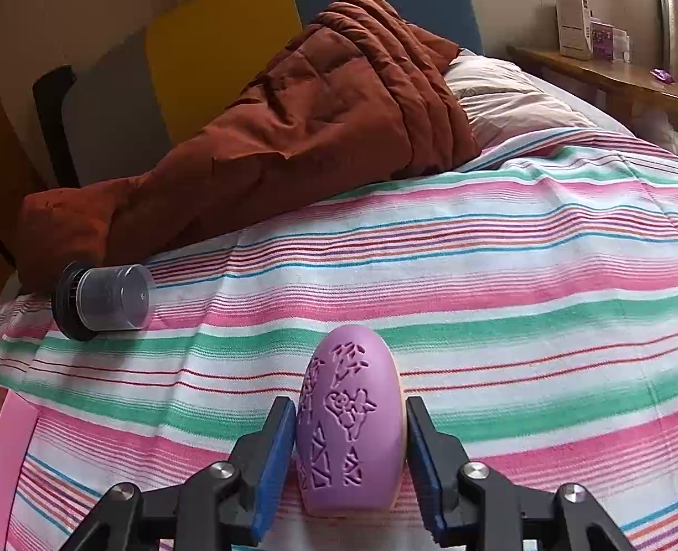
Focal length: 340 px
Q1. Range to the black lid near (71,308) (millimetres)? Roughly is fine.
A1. 176

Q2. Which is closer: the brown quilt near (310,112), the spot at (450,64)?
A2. brown quilt near (310,112)

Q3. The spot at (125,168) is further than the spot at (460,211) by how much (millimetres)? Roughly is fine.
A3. 561

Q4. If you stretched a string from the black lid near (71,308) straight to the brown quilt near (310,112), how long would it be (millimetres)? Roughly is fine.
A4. 236

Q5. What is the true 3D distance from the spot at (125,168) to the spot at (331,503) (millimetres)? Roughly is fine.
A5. 971

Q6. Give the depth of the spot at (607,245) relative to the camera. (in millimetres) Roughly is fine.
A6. 153

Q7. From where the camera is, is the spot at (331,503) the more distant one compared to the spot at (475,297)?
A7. nope

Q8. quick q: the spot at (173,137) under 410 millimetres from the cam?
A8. nope

